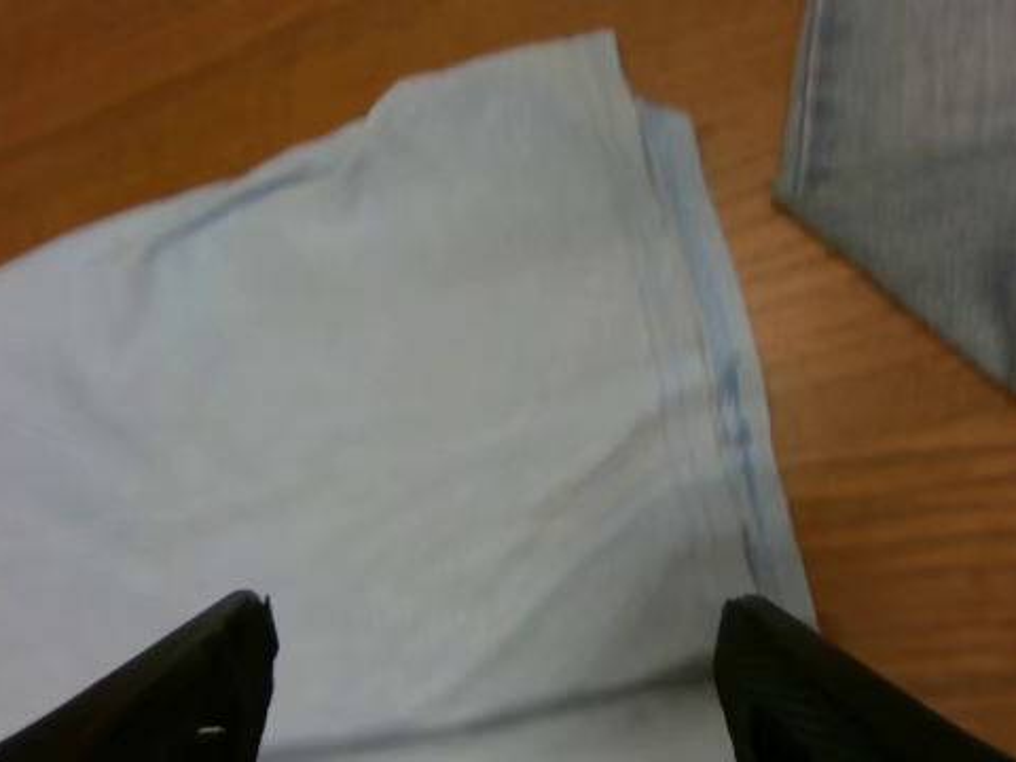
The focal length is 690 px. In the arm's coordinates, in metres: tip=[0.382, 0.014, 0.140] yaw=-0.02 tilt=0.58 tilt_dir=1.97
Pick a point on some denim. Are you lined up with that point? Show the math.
Denim: pixel (981, 157)
Going straight down, the gripper lands at: (605, 520)
Gap right in the image ≈ 0.116 m
Gap up in the image ≈ 0.113 m
Image right, in the arm's axes = (cos(yaw), sin(yaw)) = (cos(-0.02), sin(-0.02)) = (1.000, -0.020)
Image up, in the arm's axes = (-sin(yaw), cos(yaw)) = (0.020, 1.000)
Move = gap right × image right + gap up × image up = 0.116 × (1.000, -0.020) + 0.113 × (0.020, 1.000) = (0.118, 0.111) m
Target = tip + move = (0.382, 0.014) + (0.118, 0.111) = (0.500, 0.125) m
Distance to move = √(0.118² + 0.111²) = 0.162 m
Lined up (within 0.02 m)? 0.162 ≥ 0.02, so no
